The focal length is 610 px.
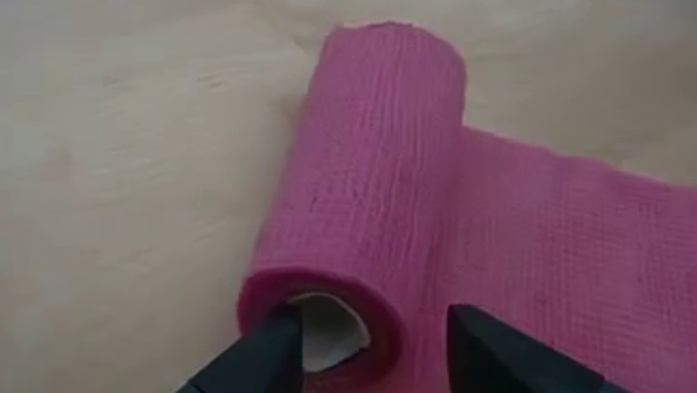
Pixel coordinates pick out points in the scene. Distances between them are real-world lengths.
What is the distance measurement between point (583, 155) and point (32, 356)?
17.0 centimetres

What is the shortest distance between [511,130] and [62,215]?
139 mm

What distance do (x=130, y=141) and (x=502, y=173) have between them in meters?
0.110

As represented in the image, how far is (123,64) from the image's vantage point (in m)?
0.191

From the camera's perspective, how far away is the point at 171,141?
0.563ft

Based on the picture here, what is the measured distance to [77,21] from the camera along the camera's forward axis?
0.665 ft

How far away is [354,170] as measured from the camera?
13.1 centimetres

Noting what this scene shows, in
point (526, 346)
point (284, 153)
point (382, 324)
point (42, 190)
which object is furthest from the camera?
point (284, 153)

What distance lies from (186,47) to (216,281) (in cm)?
9.5

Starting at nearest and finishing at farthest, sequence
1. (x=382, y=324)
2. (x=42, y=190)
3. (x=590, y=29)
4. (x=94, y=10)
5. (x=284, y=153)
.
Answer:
1. (x=382, y=324)
2. (x=42, y=190)
3. (x=284, y=153)
4. (x=94, y=10)
5. (x=590, y=29)

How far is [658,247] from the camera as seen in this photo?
178mm

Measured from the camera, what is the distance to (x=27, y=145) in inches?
6.32

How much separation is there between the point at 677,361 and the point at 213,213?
12.1 centimetres

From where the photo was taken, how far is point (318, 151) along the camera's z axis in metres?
0.137

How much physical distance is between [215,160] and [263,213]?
23 millimetres

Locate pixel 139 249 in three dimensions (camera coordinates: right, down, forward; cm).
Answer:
(-5.1, 1.3, 14.5)

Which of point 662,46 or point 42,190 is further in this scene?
point 662,46

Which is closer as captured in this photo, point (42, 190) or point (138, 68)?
point (42, 190)

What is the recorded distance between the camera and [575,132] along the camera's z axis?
210 millimetres

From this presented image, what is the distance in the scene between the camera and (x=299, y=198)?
0.416 ft

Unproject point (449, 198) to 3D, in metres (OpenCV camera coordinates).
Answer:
(0.029, 0.001, 0.175)

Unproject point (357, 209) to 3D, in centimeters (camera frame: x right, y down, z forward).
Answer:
(0.2, 0.3, 12.3)

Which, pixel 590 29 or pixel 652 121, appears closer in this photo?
pixel 652 121
